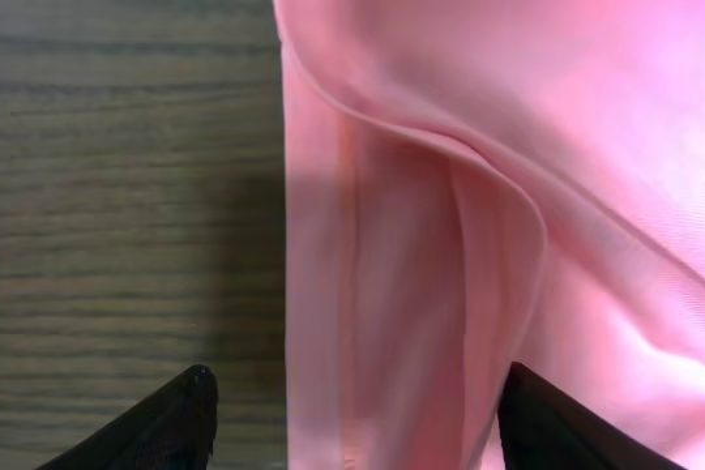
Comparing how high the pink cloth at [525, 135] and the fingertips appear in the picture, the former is higher.
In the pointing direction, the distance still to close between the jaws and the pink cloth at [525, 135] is 4.4 centimetres.
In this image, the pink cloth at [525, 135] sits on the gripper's right.
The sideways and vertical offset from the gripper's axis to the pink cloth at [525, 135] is 4.9 centimetres right and 4.6 centimetres up.
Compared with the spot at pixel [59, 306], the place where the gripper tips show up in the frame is lower.
